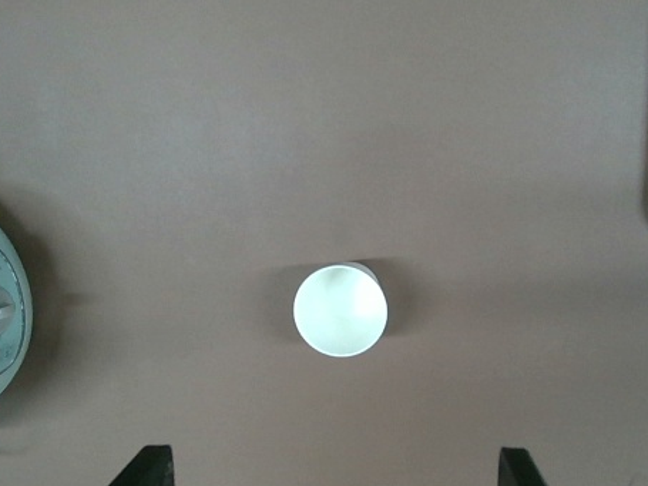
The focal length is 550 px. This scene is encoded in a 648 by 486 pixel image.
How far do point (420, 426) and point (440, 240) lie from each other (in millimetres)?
191

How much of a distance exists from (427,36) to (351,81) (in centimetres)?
7.9

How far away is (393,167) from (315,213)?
3.35 inches

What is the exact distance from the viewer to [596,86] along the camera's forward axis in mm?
484

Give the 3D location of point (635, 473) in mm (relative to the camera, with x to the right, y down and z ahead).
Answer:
(318, 236, 525)

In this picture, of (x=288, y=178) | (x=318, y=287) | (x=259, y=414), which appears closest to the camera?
(x=318, y=287)

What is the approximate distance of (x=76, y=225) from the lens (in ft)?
1.824

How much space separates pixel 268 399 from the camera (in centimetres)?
55.8

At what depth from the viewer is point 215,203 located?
1.764 feet

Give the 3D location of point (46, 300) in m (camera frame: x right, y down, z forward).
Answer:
(-0.275, 0.057, 0.570)

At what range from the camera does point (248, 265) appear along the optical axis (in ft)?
1.779

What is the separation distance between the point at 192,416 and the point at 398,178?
0.317 m

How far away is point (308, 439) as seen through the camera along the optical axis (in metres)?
0.559

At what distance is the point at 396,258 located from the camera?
525 mm

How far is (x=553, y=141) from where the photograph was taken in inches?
19.46

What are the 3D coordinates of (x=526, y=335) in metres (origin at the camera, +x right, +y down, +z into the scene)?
(0.197, 0.090, 0.520)

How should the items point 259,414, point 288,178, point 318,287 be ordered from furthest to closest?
point 259,414
point 288,178
point 318,287

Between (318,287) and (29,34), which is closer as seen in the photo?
(318,287)

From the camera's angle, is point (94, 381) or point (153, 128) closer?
point (153, 128)

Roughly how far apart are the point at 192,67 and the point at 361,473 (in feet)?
1.409

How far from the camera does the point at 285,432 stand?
561mm

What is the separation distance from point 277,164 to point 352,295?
142 millimetres

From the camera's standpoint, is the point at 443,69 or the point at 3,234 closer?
the point at 443,69
